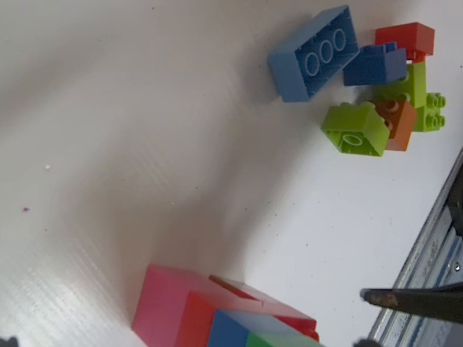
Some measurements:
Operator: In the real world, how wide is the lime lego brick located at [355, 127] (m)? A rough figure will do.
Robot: 0.04 m
